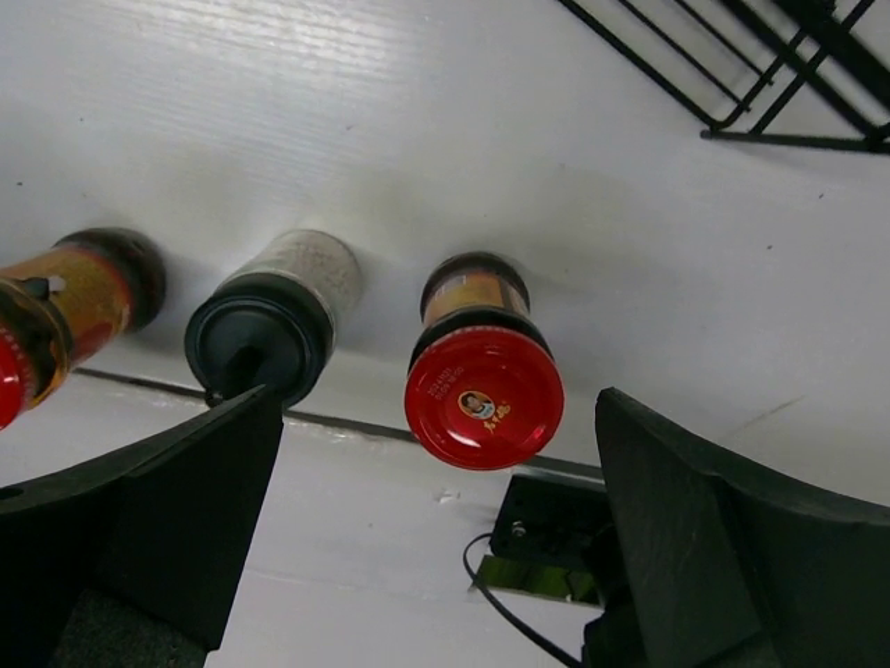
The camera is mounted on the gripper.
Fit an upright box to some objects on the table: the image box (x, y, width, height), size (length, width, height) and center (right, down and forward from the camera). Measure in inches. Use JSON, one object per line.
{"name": "red lid glass jar", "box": [405, 252, 160, 218], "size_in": [2.4, 2.4, 5.3], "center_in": [0.7, 0.1, 11.1]}

